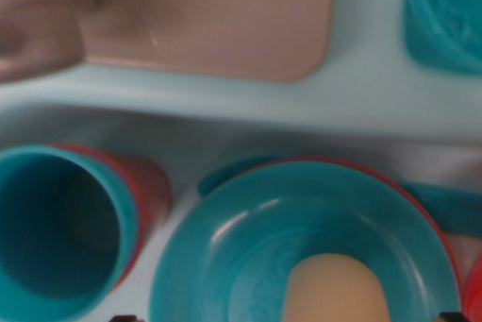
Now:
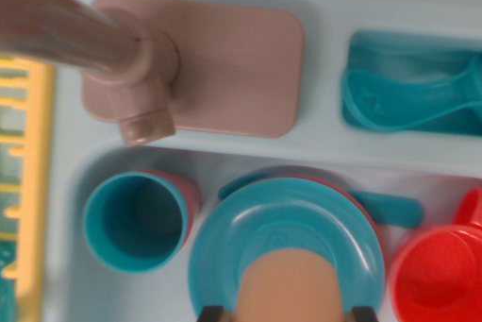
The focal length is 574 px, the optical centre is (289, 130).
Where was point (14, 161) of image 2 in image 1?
out of view
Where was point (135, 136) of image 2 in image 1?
moved
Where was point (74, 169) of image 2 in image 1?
out of view
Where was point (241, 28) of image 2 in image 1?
out of view
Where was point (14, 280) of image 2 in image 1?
out of view
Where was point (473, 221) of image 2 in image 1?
out of view
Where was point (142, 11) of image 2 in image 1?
out of view
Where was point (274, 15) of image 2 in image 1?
out of view
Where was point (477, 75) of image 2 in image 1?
out of view
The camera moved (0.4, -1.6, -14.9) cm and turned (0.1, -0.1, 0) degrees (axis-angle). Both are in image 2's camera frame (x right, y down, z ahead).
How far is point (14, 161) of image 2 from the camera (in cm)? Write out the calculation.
Match in image 1: out of view, so can't triangulate
Depth by eye ≈ 23.6 cm
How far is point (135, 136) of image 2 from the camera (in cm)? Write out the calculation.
Match in image 1: it moved, so can't triangulate
Depth by eye ≈ 14.6 cm
